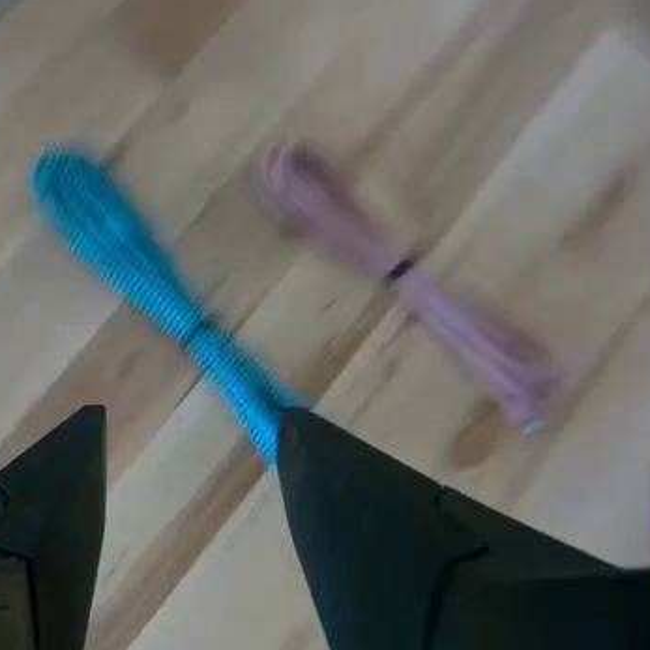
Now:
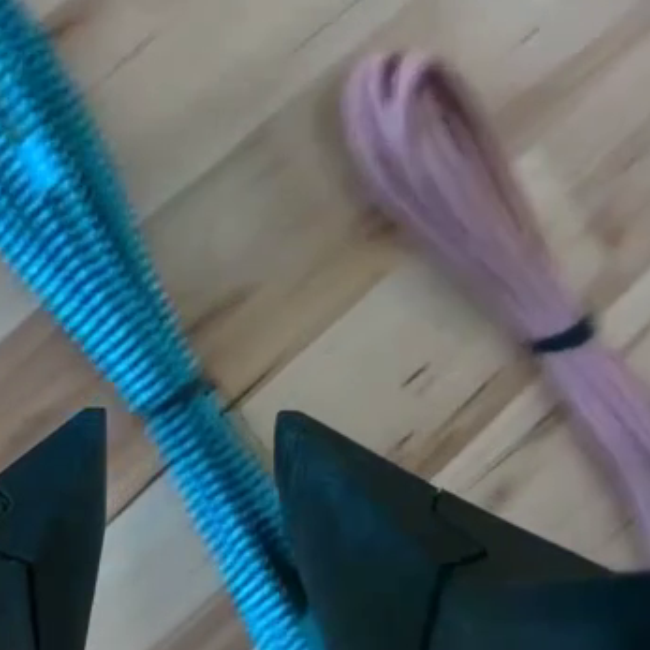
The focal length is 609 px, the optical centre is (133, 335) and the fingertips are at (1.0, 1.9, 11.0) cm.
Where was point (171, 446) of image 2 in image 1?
[202, 356]
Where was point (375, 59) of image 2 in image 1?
[270, 145]
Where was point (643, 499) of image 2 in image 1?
[473, 364]
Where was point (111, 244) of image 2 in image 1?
[152, 262]
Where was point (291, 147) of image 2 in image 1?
[235, 198]
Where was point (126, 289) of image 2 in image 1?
[167, 279]
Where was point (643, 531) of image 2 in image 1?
[477, 381]
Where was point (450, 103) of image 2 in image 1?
[307, 165]
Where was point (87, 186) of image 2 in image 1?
[135, 235]
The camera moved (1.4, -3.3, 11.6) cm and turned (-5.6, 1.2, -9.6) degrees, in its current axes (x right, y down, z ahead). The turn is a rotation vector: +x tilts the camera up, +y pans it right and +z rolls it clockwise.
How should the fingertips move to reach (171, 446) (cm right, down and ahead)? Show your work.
In image 1: (202, 356)
Lens distortion: small
Corrected for the turn = (202, 356) rotated by (5.6, -1.2, 9.6) degrees = (190, 307)
Disparity in y = 307 - 446 = -139 px
Pixels from centre = 307 - 335 = -28 px
Depth = (focal length * move down - pixels from centre * move ahead) / disparity = (609 * (-3.3) - (-28) * 11.6) / (-139) = (-2009.7 - (-324.8)) / (-139) = -1684.9 / (-139) = 12.1 cm
Right of the camera = (x - centre x) * depth / focal length = (171 - 133) * 12.1 / 609 = 0.8 cm
Down from the camera = (y - centre y) * depth / focal length = (446 - 335) * 12.1 / 609 = 2.2 cm
From the fingertips = (right, down, depth) - fingertips = (0.8, 2.2, 12.1) - (1.0, 1.9, 11.0) = (-0.2, 0.3, 1.1) cm
If I closed now, would that point be between the fingertips? maybe
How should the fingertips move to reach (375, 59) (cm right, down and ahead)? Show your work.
In image 1: (270, 145)
Lens distortion: small
Corrected for the turn = (270, 145) rotated by (5.6, -1.2, 9.6) degrees = (297, 105)
Disparity in x = 297 - 375 = -78 px
Pixels from centre = 297 - 133 = 164 px
Depth = (focal length * move right - pixels from centre * move ahead) / disparity = (609 * 1.4 - 164 * 11.6) / (-78) = (852.6 - 1902.4) / (-78) = -1049.8 / (-78) = 13.5 cm
Right of the camera = (x - centre x) * depth / focal length = (375 - 133) * 13.5 / 609 = 5.4 cm
Down from the camera = (y - centre y) * depth / focal length = (59 - 335) * 13.5 / 609 = -6.1 cm
From the fingertips = (right, down, depth) - fingertips = (5.4, -6.1, 13.5) - (1.0, 1.9, 11.0) = (4.4, -8.0, 2.5) cm
If I closed now, would that point be between the fingertips? no
